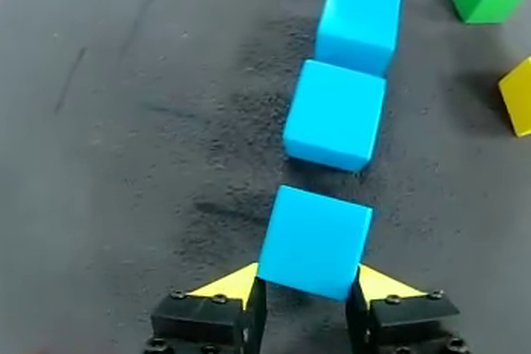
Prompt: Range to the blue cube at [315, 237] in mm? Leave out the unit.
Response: 98

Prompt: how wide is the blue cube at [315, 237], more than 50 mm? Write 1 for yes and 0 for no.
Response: 0

